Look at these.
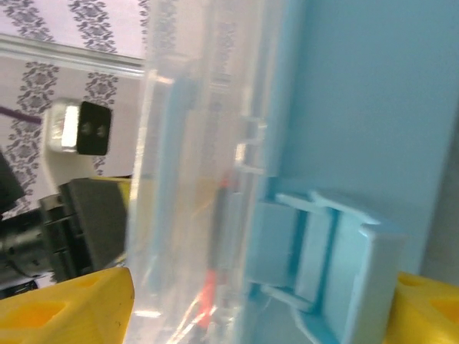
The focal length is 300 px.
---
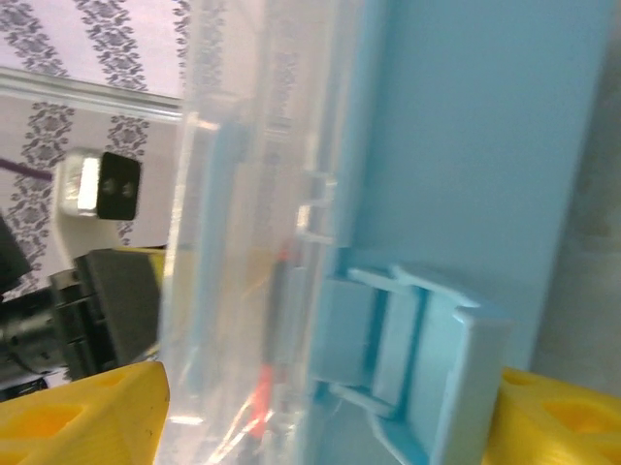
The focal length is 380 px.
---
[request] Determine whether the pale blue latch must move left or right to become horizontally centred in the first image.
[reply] Left
